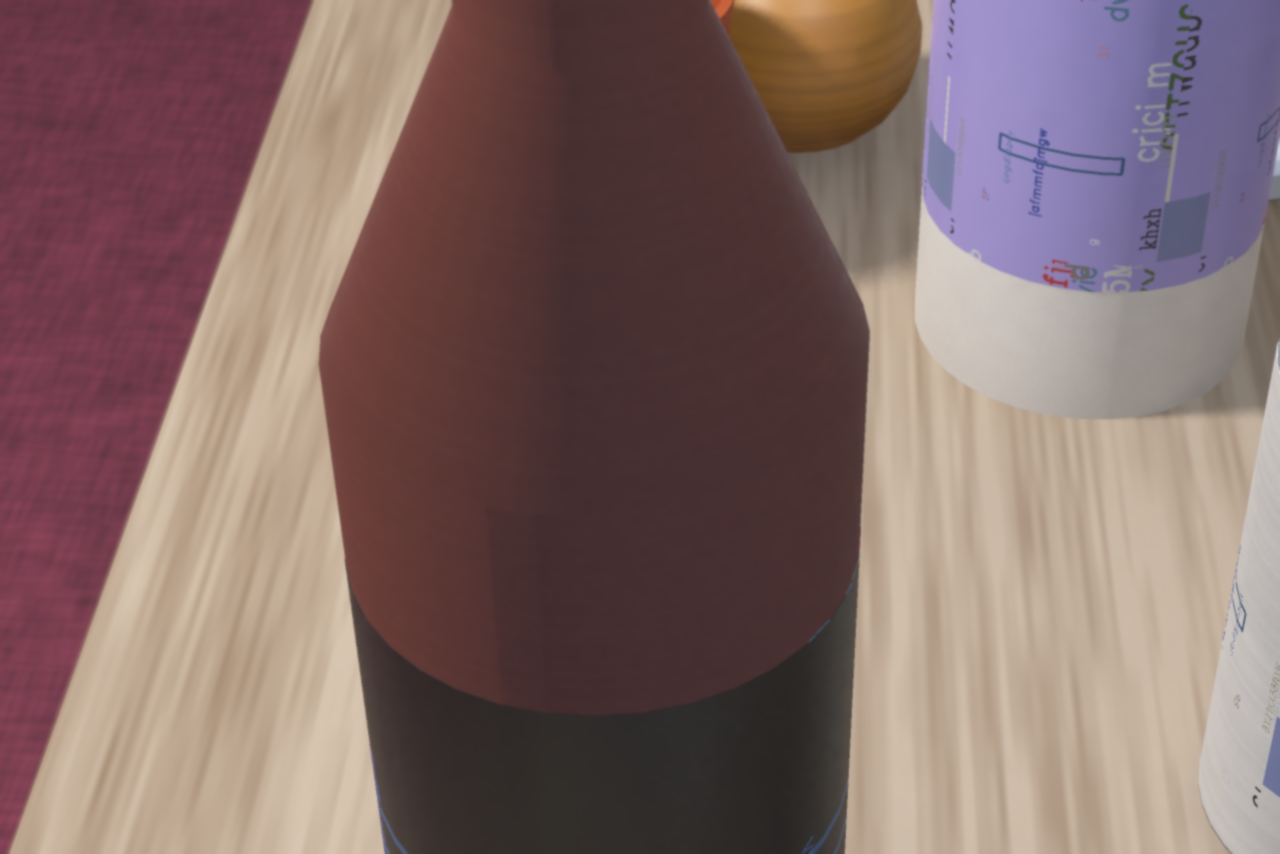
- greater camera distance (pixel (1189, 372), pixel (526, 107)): Pixel (1189, 372).
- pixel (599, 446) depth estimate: 29.3 cm.
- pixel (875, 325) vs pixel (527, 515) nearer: Pixel (527, 515).
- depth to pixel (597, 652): 31.1 cm.
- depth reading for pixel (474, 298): 29.2 cm.
